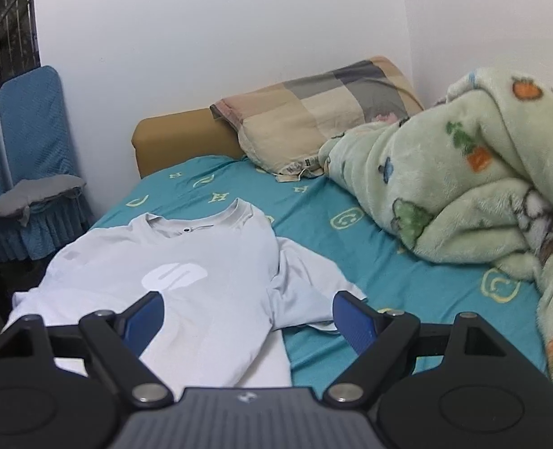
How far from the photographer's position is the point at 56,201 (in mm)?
1042

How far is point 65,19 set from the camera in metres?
0.99

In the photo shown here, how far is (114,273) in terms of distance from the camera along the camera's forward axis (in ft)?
1.63

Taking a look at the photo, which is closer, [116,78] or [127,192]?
[116,78]

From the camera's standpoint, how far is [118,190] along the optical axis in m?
1.32

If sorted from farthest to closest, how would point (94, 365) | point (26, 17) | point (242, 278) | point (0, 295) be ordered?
1. point (26, 17)
2. point (0, 295)
3. point (242, 278)
4. point (94, 365)

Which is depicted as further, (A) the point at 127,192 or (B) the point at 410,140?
(A) the point at 127,192

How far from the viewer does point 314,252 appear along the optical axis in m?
0.51

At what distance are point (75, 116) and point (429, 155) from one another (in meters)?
1.34

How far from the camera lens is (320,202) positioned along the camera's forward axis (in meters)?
0.76

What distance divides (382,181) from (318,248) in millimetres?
160

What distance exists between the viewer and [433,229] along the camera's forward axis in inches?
17.53

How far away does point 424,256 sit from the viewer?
459 mm

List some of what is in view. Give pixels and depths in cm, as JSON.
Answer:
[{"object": "white T-shirt", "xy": [199, 271], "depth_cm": 47.8}, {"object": "teal bed sheet", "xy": [356, 253], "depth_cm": 54.2}, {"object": "blue-covered chair", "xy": [14, 154], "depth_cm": 113.7}, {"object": "checked pillow", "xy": [325, 118], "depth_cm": 96.9}, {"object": "green fleece blanket", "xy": [491, 190], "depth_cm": 39.3}]

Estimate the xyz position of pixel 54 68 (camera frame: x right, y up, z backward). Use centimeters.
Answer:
(-93.6, 67.0, -107.7)

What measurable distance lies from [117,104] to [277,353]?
48.13 inches

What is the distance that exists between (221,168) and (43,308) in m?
0.71

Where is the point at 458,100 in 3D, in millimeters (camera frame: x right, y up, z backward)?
(282, 185, -430)
